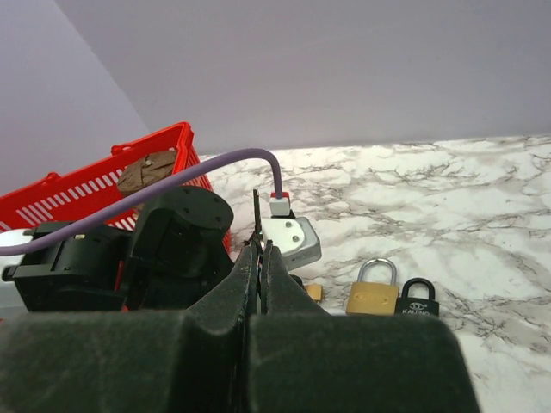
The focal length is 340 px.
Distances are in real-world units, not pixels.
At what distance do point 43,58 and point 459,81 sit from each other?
896mm

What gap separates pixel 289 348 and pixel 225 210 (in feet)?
0.876

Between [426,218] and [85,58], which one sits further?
[85,58]

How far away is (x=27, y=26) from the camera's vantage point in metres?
0.752

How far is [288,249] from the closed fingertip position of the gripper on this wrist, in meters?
0.154

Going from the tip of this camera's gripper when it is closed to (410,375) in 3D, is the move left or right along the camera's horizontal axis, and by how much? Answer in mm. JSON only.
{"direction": "right", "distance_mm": 18}

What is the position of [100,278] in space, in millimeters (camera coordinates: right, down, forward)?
(-142, 56, 268)

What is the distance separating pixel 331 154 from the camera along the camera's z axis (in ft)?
2.561

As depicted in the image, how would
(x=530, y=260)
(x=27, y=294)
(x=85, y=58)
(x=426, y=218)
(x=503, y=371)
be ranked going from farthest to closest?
(x=85, y=58) > (x=426, y=218) > (x=530, y=260) > (x=503, y=371) > (x=27, y=294)

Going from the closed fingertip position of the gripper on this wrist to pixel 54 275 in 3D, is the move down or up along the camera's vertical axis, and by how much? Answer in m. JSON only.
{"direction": "down", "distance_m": 0.031}

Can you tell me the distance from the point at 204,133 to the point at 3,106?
1.480 feet

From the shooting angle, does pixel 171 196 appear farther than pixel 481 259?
No

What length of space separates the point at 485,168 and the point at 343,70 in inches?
12.43

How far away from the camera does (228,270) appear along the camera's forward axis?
334 mm

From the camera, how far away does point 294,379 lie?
0.099 ft

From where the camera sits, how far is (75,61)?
840mm

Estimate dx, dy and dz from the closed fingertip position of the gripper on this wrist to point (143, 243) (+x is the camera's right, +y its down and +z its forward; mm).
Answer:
(-101, 8, 119)

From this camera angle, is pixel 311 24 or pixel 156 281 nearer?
pixel 156 281

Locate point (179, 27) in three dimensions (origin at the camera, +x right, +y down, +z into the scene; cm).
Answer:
(-21.3, -39.3, 72.5)

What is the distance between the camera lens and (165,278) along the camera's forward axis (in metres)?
0.297

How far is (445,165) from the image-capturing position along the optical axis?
0.623m

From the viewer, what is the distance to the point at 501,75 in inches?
21.95

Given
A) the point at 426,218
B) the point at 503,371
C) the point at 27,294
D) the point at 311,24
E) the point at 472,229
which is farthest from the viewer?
the point at 311,24

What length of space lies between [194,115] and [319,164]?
0.387 metres

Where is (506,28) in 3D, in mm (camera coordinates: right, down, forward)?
(348, -273, 508)

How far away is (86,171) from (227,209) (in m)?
0.460

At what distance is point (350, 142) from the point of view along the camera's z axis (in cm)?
78.0
